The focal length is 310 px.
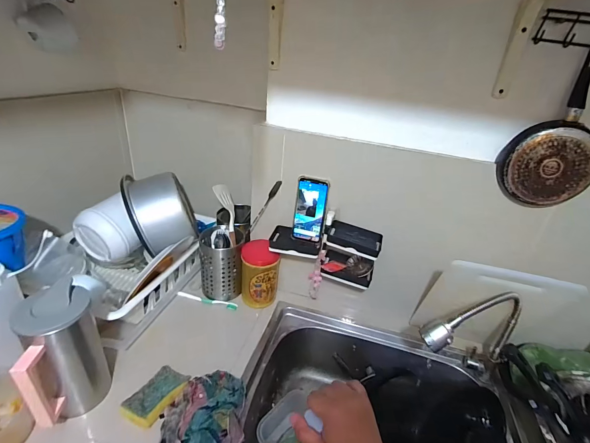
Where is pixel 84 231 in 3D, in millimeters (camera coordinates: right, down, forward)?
(-482, 21, 733)

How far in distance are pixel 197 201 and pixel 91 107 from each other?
0.389 metres

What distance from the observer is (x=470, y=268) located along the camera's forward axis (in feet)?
1.984

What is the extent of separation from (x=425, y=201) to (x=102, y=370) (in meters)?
0.774

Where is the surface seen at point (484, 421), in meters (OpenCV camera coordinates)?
(0.385, 0.404, 0.619)

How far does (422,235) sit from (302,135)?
39.7 centimetres

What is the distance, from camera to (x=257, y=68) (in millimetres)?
844

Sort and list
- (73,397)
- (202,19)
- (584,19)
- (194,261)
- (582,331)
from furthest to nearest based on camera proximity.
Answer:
(194,261), (202,19), (582,331), (73,397), (584,19)

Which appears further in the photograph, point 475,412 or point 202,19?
point 202,19

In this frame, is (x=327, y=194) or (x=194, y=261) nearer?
(x=327, y=194)

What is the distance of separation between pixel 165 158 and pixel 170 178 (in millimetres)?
194

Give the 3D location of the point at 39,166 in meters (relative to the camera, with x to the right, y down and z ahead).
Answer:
(-0.655, -0.143, 0.817)

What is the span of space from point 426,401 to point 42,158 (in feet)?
3.469

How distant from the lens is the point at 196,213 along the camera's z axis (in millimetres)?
1061

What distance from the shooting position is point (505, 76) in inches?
21.71

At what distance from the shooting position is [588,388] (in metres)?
0.547

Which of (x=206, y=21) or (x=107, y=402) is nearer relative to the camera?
(x=107, y=402)

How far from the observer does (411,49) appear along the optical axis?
2.003 ft

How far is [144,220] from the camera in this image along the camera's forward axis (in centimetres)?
77.1

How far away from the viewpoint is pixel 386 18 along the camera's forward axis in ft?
1.950

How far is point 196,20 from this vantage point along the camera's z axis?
81.7 cm

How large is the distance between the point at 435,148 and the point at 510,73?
19.0cm

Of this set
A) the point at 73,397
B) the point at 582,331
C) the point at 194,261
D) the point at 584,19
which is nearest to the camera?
the point at 584,19
